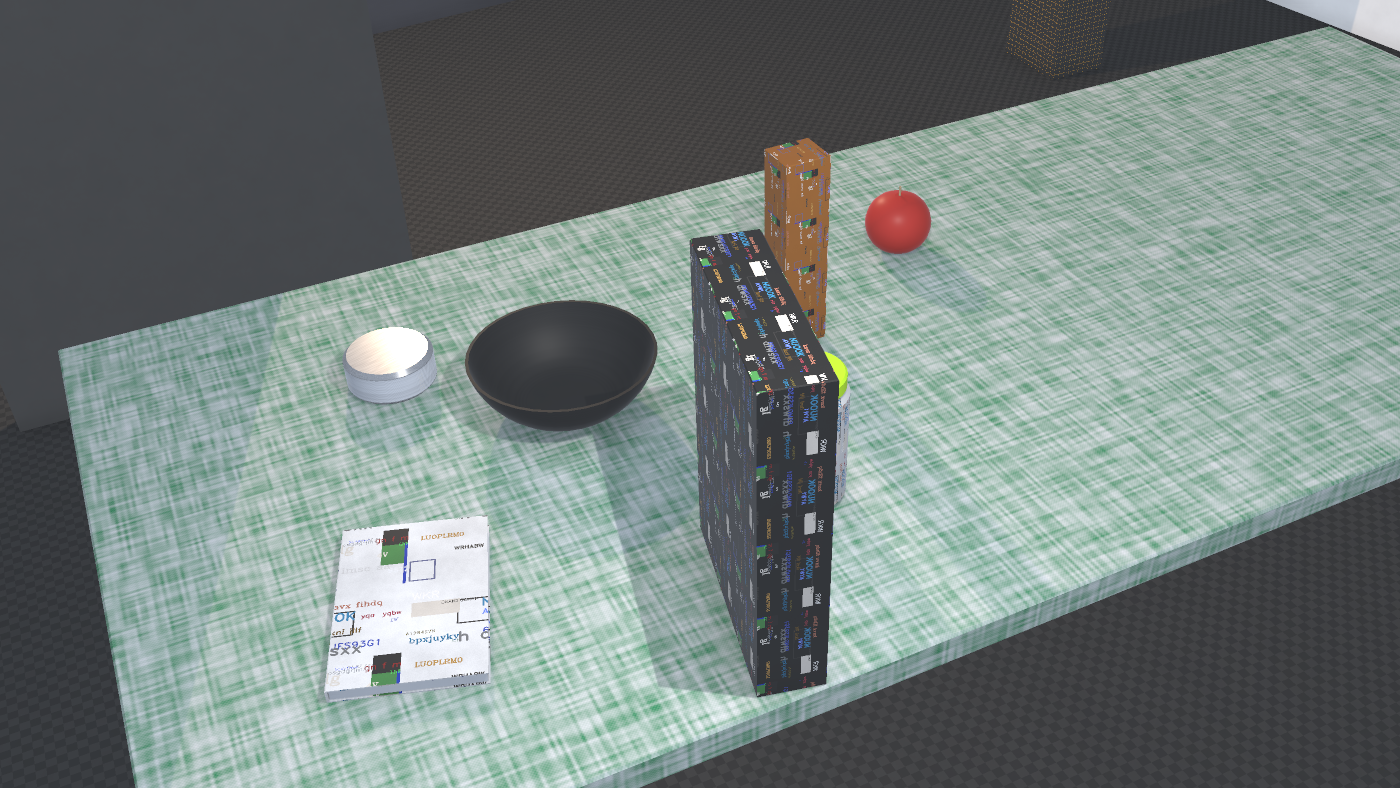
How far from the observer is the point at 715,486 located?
1.036 meters

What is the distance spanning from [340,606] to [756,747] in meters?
0.924

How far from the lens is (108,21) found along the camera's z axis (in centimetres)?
214.5

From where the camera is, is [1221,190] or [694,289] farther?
[1221,190]

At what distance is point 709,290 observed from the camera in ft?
3.061

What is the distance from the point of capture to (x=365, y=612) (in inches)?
41.82

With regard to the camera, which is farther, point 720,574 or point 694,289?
point 720,574

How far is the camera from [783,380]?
0.841 meters

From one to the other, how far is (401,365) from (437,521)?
0.661ft

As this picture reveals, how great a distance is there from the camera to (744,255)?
95.8cm

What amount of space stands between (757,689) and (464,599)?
0.799 ft

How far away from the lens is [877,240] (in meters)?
1.459

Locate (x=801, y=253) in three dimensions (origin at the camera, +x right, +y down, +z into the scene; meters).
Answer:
(0.095, -0.132, 1.289)

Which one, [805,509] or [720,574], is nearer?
[805,509]

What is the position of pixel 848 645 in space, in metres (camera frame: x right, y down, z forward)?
(0.112, 0.190, 1.038)

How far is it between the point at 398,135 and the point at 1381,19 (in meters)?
2.561

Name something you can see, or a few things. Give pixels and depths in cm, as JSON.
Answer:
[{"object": "book", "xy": [411, 610], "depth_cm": 106.3}]

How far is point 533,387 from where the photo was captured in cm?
130.1
